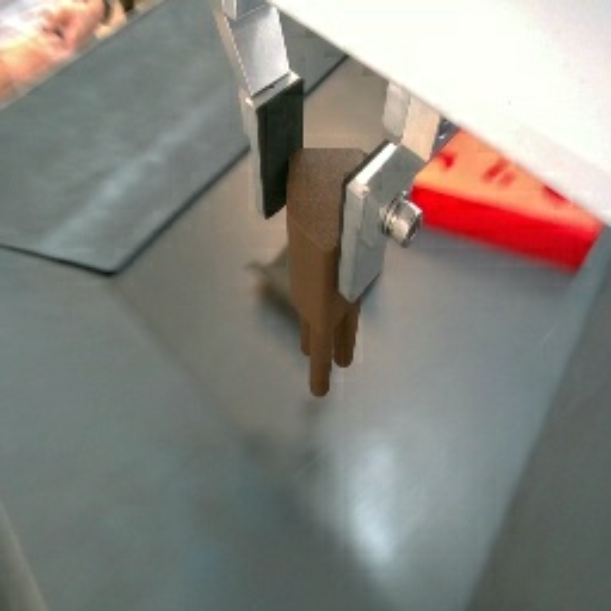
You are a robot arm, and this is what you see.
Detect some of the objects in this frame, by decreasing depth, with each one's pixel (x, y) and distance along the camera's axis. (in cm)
dark gray mat: [113, 146]; 52.6 cm
red foam block: [468, 187]; 44.8 cm
dark gray mat: [127, 485]; 28.3 cm
dark gray mat: [552, 550]; 27.6 cm

